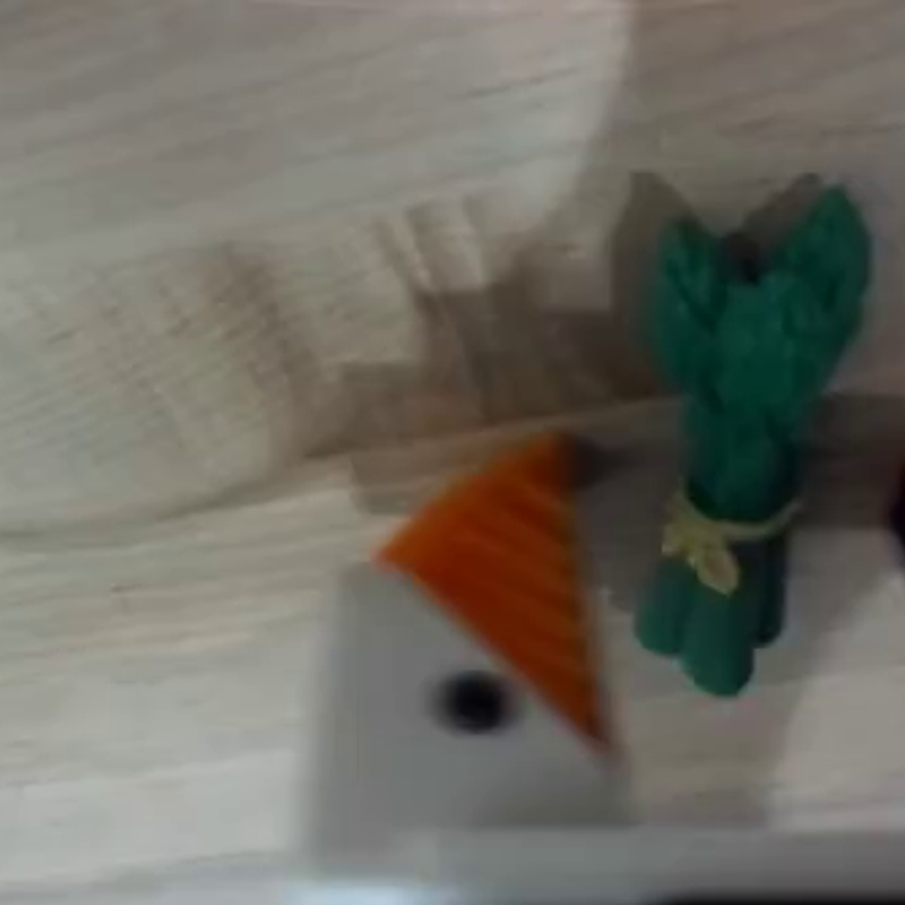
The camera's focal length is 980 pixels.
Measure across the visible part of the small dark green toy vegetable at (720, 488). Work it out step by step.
True size ≈ 8.3 cm
Edges: (684, 670), (771, 235)
Size in pixels = √((771 − 684)² + (670 − 235)²) = 444 px
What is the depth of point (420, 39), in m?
0.147
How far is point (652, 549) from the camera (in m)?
0.204
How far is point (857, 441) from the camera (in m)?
0.184
